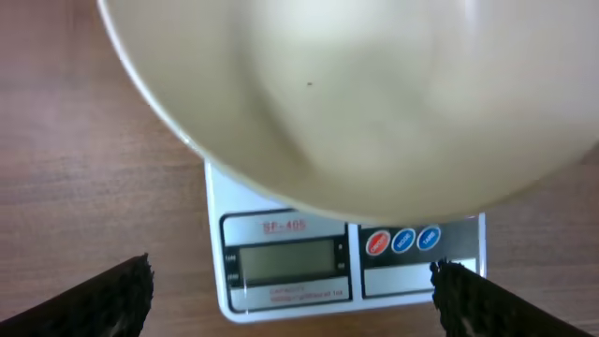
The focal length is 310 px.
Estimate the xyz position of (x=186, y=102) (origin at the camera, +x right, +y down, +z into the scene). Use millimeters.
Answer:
(-36, -21, 96)

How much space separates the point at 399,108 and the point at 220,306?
0.14 metres

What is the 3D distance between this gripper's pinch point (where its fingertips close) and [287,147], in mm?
63

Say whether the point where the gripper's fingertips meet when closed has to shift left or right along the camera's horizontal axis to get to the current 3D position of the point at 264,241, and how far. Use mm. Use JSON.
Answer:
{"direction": "left", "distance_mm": 19}

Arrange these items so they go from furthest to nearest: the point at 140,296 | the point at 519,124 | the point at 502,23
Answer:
the point at 502,23
the point at 519,124
the point at 140,296

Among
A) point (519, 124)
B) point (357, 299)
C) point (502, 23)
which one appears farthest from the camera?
point (357, 299)

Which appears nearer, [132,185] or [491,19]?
[491,19]

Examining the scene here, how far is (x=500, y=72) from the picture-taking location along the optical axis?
0.13m

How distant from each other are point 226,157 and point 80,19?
6.84 inches

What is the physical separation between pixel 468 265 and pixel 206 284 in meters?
0.15

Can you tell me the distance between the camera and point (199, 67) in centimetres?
12.4

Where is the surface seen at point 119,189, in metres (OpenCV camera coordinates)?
(-0.108, 0.012, 0.180)

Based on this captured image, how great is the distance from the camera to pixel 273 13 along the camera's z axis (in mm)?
147

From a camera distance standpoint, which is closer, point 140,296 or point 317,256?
point 140,296

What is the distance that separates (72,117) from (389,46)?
0.19m

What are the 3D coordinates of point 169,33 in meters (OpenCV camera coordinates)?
(-0.047, -0.049, 0.109)

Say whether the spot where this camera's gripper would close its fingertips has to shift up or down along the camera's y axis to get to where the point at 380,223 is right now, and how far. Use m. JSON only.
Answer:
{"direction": "up", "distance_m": 0.019}

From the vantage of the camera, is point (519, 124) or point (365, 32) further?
point (365, 32)

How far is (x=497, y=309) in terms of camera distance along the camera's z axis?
0.07 meters

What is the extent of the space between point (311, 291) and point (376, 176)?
0.257 feet

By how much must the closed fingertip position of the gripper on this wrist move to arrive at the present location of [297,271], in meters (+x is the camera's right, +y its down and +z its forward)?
(-0.001, 0.022, 0.070)

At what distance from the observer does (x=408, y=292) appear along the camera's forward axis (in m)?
0.17

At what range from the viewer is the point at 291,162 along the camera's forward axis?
13.0 cm

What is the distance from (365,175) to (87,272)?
170 millimetres

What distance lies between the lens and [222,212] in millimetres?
161

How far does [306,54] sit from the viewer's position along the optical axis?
0.15 metres

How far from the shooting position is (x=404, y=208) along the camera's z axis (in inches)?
3.57
